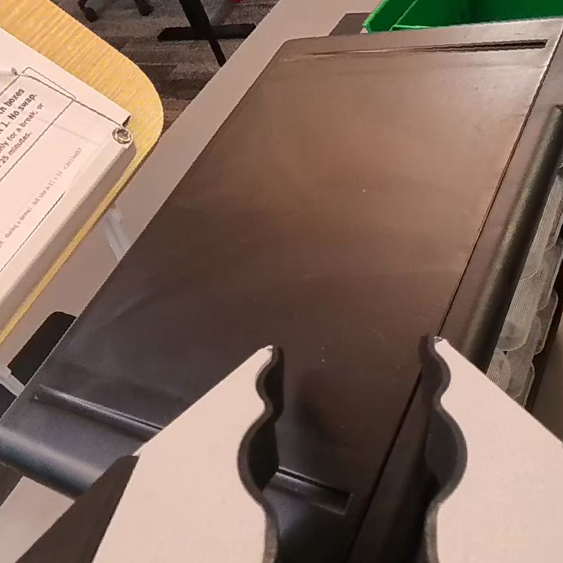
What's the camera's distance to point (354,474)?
0.130 meters
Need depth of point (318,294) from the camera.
0.179 meters
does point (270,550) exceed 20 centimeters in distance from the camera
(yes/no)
no
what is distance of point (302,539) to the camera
0.122 meters
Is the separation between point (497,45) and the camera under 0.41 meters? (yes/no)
yes
